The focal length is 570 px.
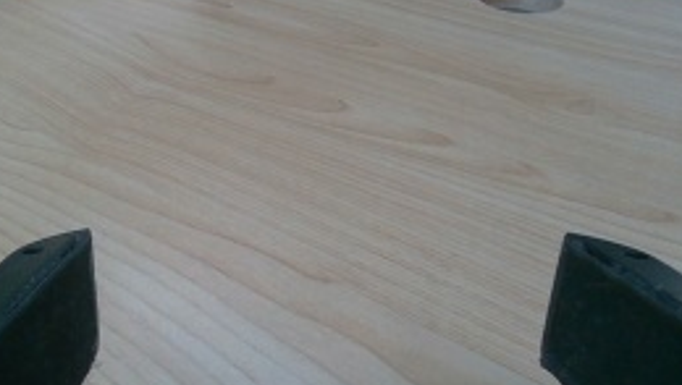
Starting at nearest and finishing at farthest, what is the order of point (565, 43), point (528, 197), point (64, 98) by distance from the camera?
point (528, 197) < point (64, 98) < point (565, 43)

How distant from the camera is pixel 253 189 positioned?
219 millimetres

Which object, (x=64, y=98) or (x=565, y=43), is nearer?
(x=64, y=98)

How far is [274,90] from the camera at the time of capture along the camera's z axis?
0.904 ft

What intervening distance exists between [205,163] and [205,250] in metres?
0.05

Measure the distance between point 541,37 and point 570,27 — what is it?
0.94 inches

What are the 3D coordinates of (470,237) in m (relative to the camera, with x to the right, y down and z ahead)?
(0.045, 0.016, 0.207)

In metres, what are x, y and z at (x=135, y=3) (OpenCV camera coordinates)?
(-0.128, -0.117, 0.348)

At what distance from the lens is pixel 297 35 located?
0.32 metres

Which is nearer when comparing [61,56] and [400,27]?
[61,56]

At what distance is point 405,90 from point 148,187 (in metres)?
0.13

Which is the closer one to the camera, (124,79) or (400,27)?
(124,79)

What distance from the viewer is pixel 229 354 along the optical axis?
162 millimetres

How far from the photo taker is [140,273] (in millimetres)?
182

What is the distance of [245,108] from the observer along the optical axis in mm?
262

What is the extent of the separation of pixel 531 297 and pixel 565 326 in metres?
0.09

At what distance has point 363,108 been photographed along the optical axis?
0.27 meters

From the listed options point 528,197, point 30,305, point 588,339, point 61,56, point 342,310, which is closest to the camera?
point 30,305

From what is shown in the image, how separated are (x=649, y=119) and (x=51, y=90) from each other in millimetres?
276

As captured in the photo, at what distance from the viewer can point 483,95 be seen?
0.919 feet

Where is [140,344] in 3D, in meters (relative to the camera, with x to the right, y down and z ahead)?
(-0.060, 0.045, 0.162)

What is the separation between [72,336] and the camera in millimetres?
83

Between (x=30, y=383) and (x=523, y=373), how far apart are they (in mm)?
135
